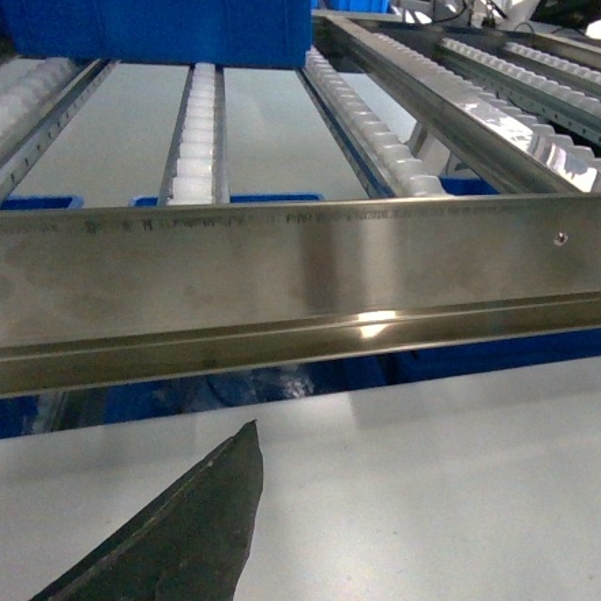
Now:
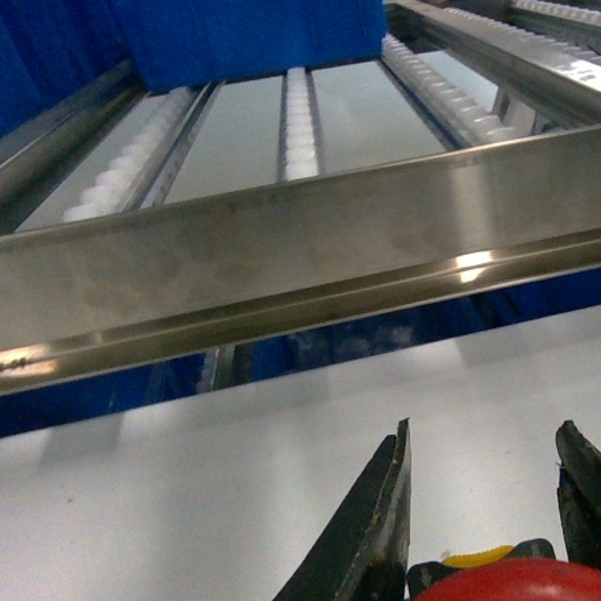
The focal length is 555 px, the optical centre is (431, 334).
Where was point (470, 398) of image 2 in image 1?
[359, 464]
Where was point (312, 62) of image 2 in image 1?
[225, 60]
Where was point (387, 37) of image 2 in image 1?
[312, 50]
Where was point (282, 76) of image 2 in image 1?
[189, 68]
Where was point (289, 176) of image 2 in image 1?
[176, 192]
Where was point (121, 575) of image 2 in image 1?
out of view
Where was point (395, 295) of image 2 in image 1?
[287, 347]
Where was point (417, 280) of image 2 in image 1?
[313, 330]
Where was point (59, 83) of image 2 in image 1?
out of view
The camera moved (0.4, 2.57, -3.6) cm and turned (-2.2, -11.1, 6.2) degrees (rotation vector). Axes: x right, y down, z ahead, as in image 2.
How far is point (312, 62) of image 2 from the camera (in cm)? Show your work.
Match in image 1: (225, 60)
Lens distortion: small
Without the rotation = (225, 60) rotated by (2.2, 11.1, -6.2) degrees = (310, 67)
Disparity in y = 67 − 62 = 5 px, too small to triangulate
Estimated depth ≈ 70.9 cm
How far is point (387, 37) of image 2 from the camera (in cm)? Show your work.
Match in image 1: (312, 50)
Lens distortion: small
Without the rotation = (312, 50) rotated by (2.2, 11.1, -6.2) degrees = (389, 40)
Disparity in y = 40 − 37 = 3 px, too small to triangulate
Estimated depth ≈ 83.3 cm
